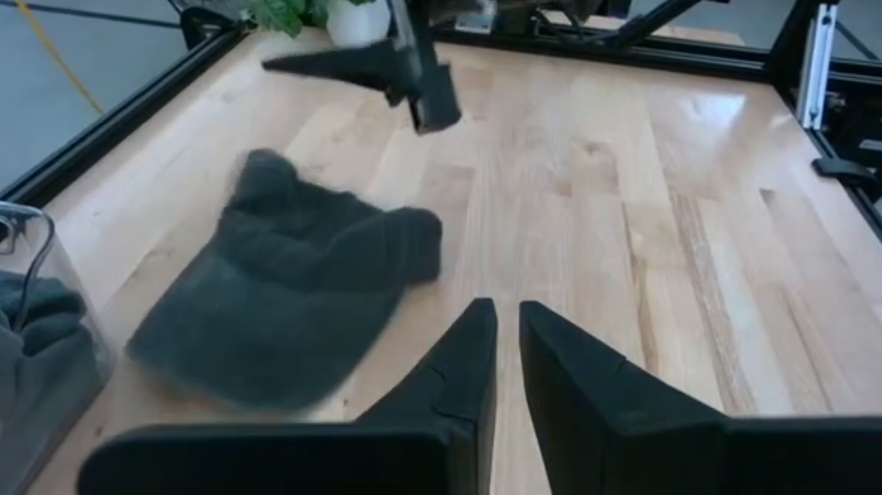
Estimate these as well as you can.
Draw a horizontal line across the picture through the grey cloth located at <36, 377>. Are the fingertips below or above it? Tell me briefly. The fingertips appear above the grey cloth located at <36, 377> in the picture.
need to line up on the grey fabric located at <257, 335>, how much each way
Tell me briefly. Translate 13.5 centimetres to the left and 10.9 centimetres down.
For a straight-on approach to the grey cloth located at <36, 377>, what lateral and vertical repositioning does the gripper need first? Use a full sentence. Move 22.5 centimetres to the left and 9.9 centimetres down to align with the grey cloth located at <36, 377>.
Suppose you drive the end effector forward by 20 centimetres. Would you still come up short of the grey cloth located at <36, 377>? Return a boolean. False
